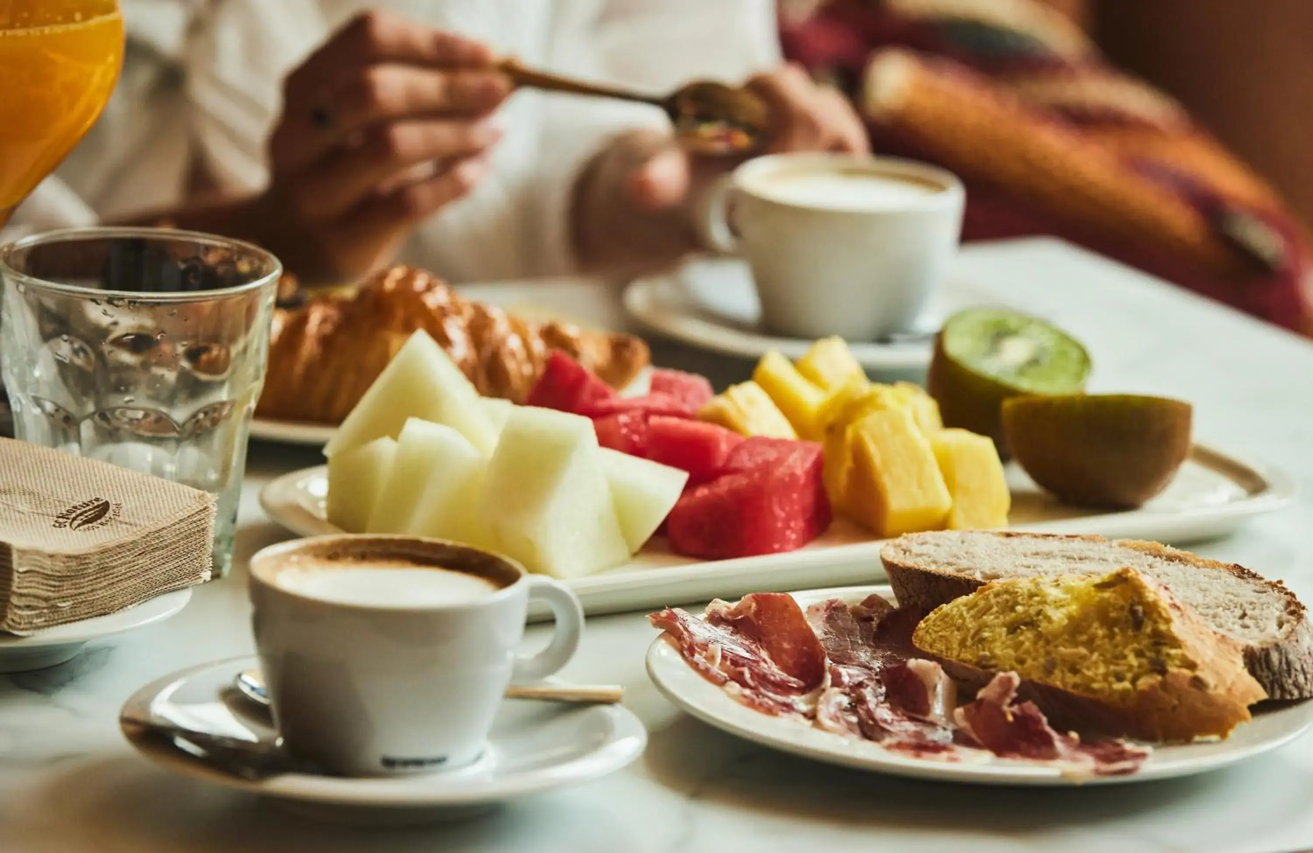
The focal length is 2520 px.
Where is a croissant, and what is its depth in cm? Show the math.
Location: (390, 316)
Opposite edges: (269, 351), (640, 340)
Apparent span = sqrt((640 - 269)**2 + (351 - 340)**2) = 371 px
Real span ~ 14.3 cm
Depth = focal length * real span / apparent span = 2520 * 14.3 / 371 = 97.1 cm
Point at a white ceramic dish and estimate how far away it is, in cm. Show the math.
Location: (851, 549)
Opposite edges: (284, 525), (1292, 494)
Apparent span = sqrt((1292 - 284)**2 + (525 - 494)**2) = 1008 px
Real span ~ 33.8 cm
Depth = focal length * real span / apparent span = 2520 * 33.8 / 1008 = 84.5 cm
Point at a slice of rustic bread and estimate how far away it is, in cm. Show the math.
Location: (1099, 654)
Opposite edges: (934, 612), (1262, 696)
Apparent span = sqrt((1262 - 934)**2 + (696 - 612)**2) = 339 px
Real span ~ 9.1 cm
Depth = focal length * real span / apparent span = 2520 * 9.1 / 339 = 67.6 cm
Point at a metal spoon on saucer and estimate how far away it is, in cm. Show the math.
Location: (536, 690)
Opposite edges: (234, 683), (623, 696)
Apparent span = sqrt((623 - 234)**2 + (696 - 683)**2) = 389 px
Real span ~ 10.5 cm
Depth = focal length * real span / apparent span = 2520 * 10.5 / 389 = 68.0 cm
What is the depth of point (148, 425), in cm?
79.6
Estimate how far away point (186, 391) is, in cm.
79.1
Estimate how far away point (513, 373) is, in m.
0.972
